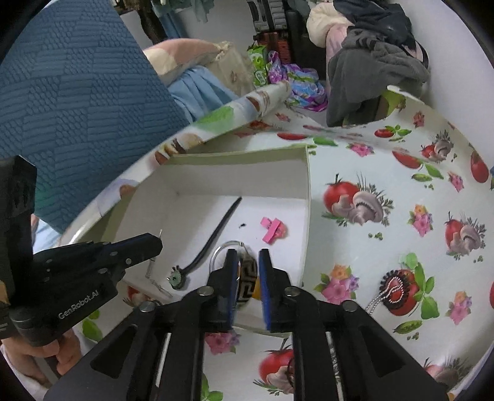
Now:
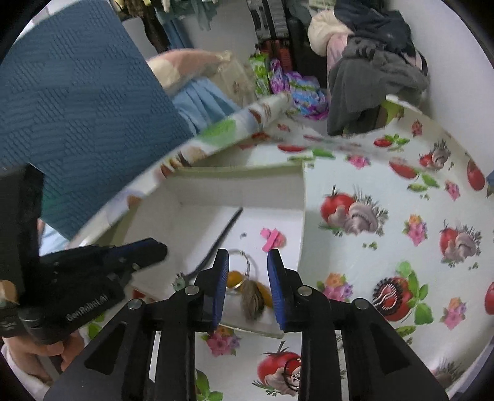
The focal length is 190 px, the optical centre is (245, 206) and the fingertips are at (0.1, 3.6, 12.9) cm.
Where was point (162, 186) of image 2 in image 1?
[156, 174]
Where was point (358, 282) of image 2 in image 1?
[364, 274]
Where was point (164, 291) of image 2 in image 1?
[160, 286]
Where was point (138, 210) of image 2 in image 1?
[131, 200]
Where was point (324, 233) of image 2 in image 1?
[328, 223]
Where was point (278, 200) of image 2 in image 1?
[279, 188]
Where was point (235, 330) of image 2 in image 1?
[234, 328]
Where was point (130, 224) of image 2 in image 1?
[123, 215]
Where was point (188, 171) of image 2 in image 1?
[183, 158]
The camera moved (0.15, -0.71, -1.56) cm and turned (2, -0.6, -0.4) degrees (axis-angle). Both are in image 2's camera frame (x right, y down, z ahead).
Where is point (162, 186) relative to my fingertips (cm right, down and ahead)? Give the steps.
Match in image 1: (156, 174)
Lens distortion: small
Corrected for the turn = (156, 174) rotated by (-2, 0.6, 0.4) degrees = (159, 180)
Shift in y = 180 − 186 = -6 px, too small to triangulate
Estimated depth ≈ 30.6 cm
Right of the camera ≈ -14.4 cm
Down from the camera ≈ -3.3 cm
From the fingertips = (right, down, depth) − fingertips = (-14.4, -3.3, 30.6) − (0.1, 3.6, 12.9) = (-14.5, -6.9, 17.7) cm
Is that point where the fingertips would close? no
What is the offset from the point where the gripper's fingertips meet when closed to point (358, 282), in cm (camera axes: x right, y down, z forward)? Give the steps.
Match in image 1: (364, 274)
Lens distortion: significant, but it mostly cancels in the depth
Corrected for the turn = (364, 274) rotated by (-2, 0.6, 0.4) degrees = (368, 283)
Shift in x = 368 − 358 = 10 px
Pixels from centre = 368 − 245 = 123 px
Depth = (focal length × move right − pixels from centre × move ahead) ÷ shift = (190 × 0.15 − 123 × (-1.56)) ÷ 10 = (28.5 − (-191.88)) ÷ 10 = 220.38 ÷ 10 = 22.0 cm
Right of the camera ≈ 16.1 cm
Down from the camera ≈ 10.9 cm
From the fingertips = (right, down, depth) − fingertips = (16.1, 10.9, 22.0) − (0.1, 3.6, 12.9) = (16.0, 7.3, 9.1) cm
Is that point where the fingertips would close? no
